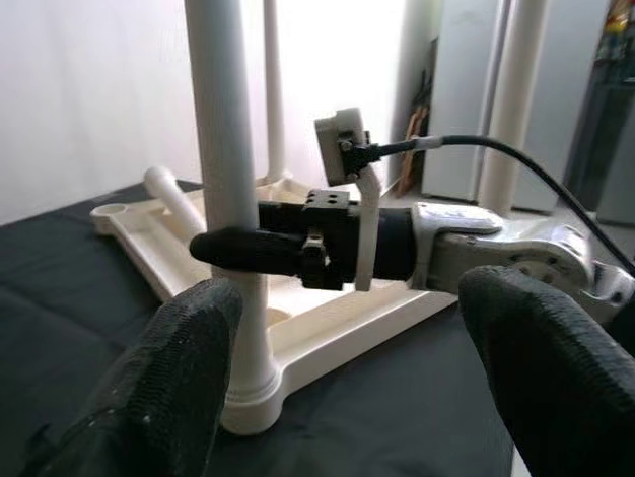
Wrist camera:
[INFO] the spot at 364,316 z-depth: 38.3cm
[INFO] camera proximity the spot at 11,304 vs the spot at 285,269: the spot at 285,269
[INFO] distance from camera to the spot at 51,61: 69.4cm
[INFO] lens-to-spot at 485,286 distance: 8.5cm
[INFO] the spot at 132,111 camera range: 81.5cm
